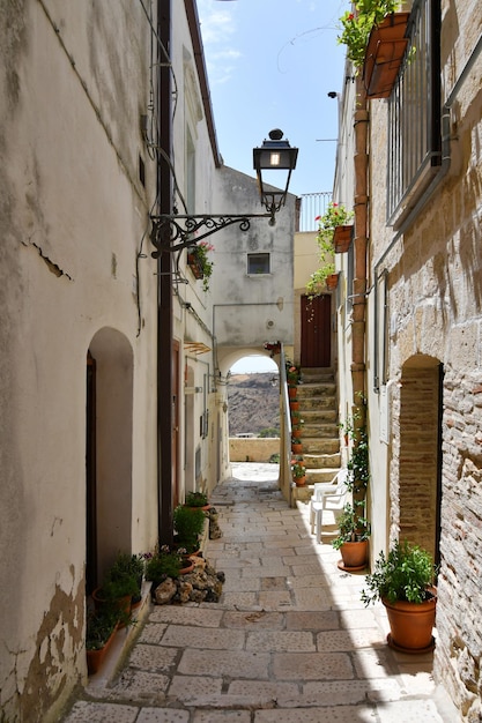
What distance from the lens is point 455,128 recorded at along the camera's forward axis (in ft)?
9.80

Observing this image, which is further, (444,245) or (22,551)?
(444,245)

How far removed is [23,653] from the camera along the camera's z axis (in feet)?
7.66

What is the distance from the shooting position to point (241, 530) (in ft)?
28.1

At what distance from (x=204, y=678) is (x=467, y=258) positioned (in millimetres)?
3112

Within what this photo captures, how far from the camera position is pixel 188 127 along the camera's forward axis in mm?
8789

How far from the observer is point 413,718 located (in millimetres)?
2898

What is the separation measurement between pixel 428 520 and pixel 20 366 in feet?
11.8

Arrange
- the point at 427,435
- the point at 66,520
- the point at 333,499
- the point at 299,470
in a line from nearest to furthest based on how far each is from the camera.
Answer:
the point at 66,520 < the point at 427,435 < the point at 333,499 < the point at 299,470

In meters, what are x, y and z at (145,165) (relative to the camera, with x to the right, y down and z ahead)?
(-0.93, -1.89, 5.20)

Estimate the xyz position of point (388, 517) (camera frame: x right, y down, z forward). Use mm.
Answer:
(1368, 1449, 4984)

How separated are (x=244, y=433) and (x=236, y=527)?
93.8 feet

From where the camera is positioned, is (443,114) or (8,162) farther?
(443,114)

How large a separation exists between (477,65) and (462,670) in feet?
10.1

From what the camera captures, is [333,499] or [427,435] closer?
[427,435]

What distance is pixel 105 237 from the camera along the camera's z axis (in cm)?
373

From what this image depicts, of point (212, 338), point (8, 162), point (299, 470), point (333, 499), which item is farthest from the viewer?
point (212, 338)

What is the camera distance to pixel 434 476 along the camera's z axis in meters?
4.51

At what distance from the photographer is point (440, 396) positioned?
4414mm

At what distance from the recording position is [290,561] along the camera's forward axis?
22.3 ft

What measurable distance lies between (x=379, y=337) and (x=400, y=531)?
196 centimetres

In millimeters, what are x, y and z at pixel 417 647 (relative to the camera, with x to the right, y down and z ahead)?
(1269, 2053, 3867)

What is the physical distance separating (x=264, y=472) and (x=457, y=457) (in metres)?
16.4
